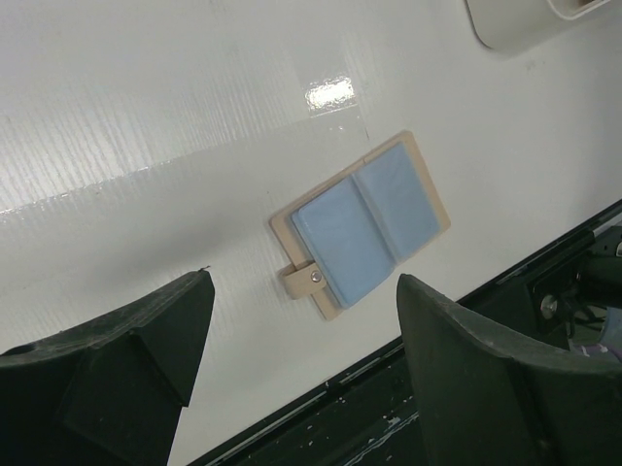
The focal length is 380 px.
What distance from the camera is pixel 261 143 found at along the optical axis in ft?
0.971

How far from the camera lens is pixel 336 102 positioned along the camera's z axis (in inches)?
12.62

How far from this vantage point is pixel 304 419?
12.96 inches

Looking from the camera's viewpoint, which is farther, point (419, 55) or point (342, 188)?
point (419, 55)

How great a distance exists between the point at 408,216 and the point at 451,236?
63mm

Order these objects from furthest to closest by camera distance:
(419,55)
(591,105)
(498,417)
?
(591,105)
(419,55)
(498,417)

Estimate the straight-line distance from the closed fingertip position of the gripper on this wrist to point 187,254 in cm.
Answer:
15.6

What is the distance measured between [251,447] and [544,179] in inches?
16.63

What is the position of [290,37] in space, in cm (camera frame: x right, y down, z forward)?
(-2.0, -15.8, 30.0)

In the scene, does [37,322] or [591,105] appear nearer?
[37,322]

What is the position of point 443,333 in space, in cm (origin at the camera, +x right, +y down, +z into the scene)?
(3.1, 2.4, 9.2)

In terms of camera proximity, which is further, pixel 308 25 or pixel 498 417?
pixel 308 25

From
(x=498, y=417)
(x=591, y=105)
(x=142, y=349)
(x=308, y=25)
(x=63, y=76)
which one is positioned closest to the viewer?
(x=498, y=417)

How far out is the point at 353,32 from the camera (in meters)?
0.323

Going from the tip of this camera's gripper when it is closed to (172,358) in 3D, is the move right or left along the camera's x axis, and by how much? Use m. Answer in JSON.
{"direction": "left", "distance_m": 0.037}

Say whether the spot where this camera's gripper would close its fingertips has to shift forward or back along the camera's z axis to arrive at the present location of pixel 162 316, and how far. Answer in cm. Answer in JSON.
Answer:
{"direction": "back", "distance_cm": 4.7}

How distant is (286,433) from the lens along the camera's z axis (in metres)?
0.322

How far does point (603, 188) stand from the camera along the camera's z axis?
494 millimetres

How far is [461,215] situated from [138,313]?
35.3cm

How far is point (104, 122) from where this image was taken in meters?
0.249

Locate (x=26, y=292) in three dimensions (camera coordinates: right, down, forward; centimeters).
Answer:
(-18.2, 3.5, 23.7)

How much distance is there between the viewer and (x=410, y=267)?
366mm

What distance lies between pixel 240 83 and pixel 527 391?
0.282m

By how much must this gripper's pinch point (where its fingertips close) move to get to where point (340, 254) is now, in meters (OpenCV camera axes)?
(0.026, -0.001, 0.169)

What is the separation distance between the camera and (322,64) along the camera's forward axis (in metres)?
0.313

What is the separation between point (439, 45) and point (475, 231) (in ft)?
0.621

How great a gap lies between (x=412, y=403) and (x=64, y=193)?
351 millimetres
